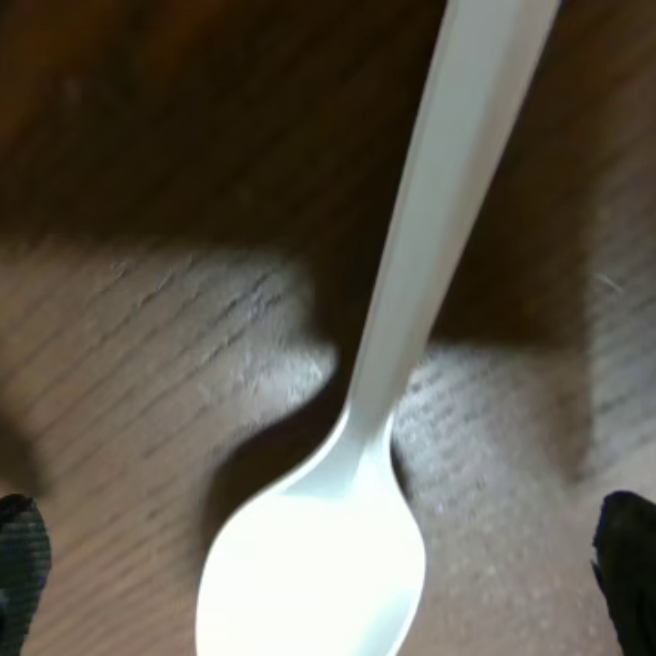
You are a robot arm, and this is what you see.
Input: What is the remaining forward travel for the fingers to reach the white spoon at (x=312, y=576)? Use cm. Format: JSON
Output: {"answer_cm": 0.7}
